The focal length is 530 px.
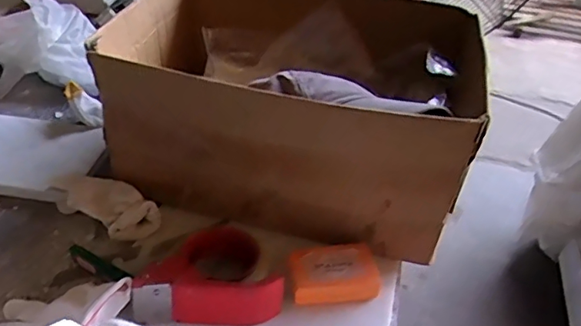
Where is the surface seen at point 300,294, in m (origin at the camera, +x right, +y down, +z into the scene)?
(0.010, 0.139, 0.556)

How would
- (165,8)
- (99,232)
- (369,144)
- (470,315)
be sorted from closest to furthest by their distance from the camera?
(369,144)
(99,232)
(165,8)
(470,315)

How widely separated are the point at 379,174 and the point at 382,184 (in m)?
0.014

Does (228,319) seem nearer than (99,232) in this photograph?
Yes

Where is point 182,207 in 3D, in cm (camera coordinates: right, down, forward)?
(-13.8, 5.8, 66.6)

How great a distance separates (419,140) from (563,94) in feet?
6.572

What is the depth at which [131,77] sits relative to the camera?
1.868 ft

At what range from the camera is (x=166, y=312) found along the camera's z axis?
1.721 ft

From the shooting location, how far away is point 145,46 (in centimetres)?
71.0

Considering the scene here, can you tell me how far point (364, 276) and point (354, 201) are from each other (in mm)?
82

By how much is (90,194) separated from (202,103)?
0.632 feet

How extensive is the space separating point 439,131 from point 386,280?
183 mm

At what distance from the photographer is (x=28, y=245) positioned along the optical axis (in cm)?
62.0

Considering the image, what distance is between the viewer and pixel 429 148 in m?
0.521

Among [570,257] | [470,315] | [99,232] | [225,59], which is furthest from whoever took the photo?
[470,315]

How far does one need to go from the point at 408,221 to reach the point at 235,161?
0.659 ft

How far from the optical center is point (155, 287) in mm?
502

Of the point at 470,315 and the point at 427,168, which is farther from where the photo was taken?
the point at 470,315

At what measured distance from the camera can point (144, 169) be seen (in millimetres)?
649

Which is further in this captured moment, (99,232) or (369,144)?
(99,232)

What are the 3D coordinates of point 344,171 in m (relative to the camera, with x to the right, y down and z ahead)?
(0.056, 0.009, 0.553)

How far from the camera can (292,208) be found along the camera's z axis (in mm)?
613

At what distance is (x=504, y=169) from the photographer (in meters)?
1.803
